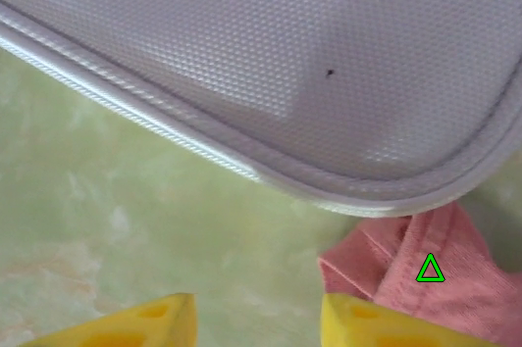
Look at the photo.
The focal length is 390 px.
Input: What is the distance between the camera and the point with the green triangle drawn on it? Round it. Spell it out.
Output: fifteen centimetres
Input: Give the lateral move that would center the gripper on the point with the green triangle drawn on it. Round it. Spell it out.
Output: right: seven centimetres
